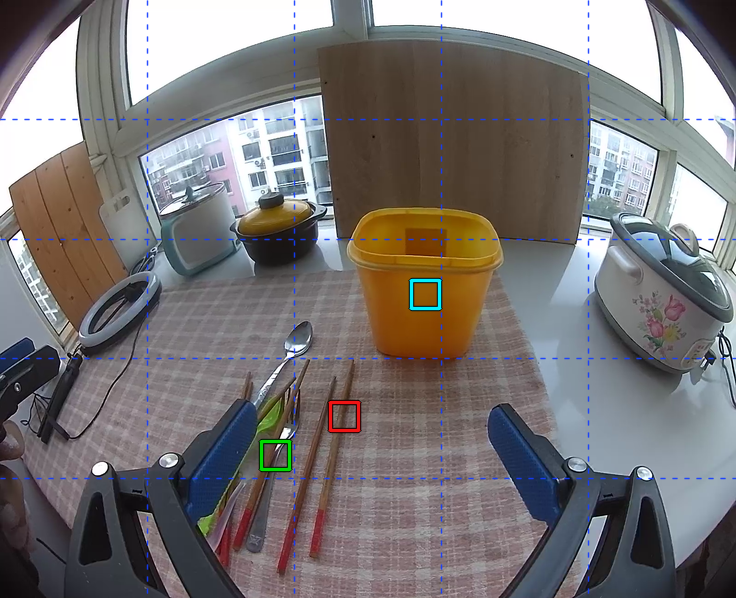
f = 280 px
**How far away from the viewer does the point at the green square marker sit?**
About 0.251 m.

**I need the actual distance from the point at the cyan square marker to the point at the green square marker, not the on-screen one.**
About 0.215 m.

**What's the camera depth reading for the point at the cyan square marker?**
About 0.250 m.

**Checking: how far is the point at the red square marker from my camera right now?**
About 0.282 m.

